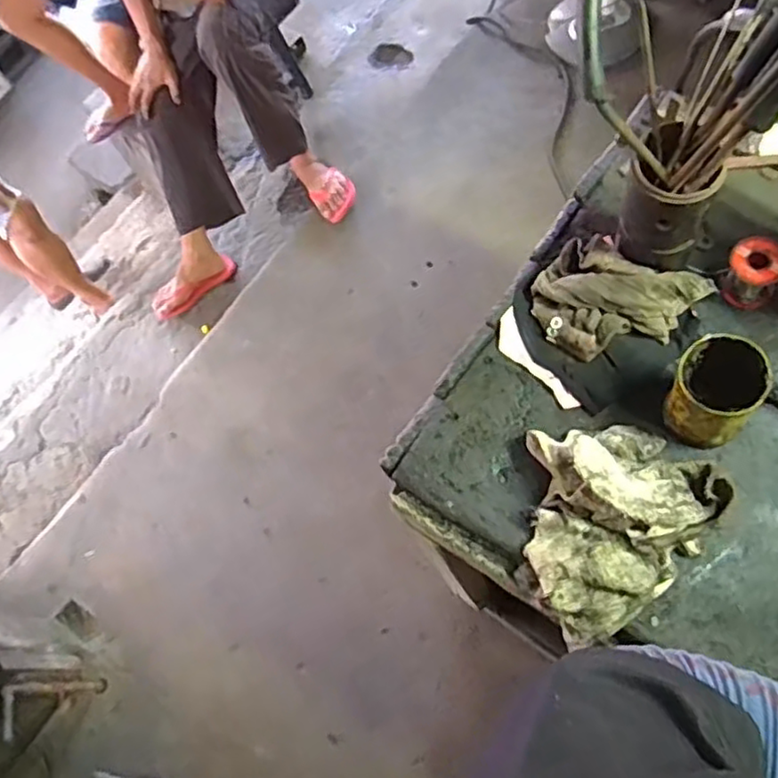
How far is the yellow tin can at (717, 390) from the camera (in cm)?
62.4
